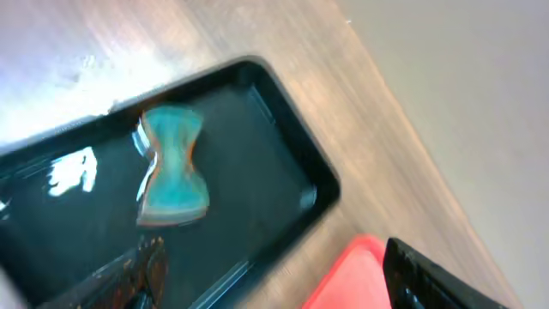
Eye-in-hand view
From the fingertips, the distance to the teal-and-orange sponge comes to 0.17 m.
